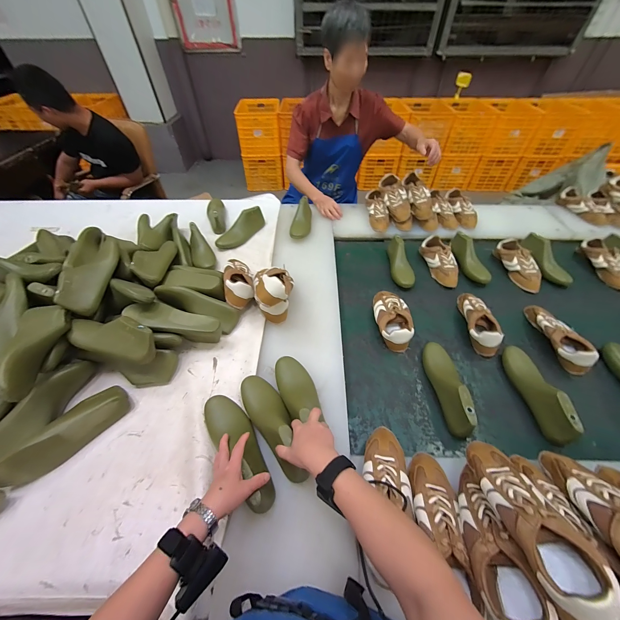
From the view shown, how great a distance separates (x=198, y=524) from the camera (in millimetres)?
365

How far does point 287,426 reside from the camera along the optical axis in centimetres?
50.8

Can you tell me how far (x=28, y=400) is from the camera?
1.886 ft

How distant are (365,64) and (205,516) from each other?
57.59 inches

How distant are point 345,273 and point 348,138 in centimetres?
73.6

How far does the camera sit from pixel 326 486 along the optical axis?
37.4 centimetres

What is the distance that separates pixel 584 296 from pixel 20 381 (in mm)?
1627

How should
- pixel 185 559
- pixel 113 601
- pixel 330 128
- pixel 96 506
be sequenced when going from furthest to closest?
pixel 330 128, pixel 96 506, pixel 185 559, pixel 113 601

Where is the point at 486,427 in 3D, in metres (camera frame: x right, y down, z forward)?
(0.435, 0.290, 0.648)

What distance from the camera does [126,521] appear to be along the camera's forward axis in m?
0.49

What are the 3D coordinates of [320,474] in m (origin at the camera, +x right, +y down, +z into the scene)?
(0.016, 0.242, 0.386)

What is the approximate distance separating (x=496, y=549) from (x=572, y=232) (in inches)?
51.09

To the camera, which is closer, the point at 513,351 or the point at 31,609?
the point at 31,609

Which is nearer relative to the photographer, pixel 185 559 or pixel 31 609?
pixel 185 559

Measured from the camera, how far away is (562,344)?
74.0cm

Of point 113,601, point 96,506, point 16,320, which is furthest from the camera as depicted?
point 16,320

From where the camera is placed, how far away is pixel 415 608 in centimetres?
25.9

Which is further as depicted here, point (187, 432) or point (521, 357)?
point (521, 357)

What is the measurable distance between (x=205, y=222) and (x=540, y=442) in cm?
135.3

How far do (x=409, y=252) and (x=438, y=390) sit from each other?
2.004 ft

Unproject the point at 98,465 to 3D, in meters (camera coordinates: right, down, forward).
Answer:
(-0.448, 0.328, 0.555)

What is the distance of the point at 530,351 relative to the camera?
770mm

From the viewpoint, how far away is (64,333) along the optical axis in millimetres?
618
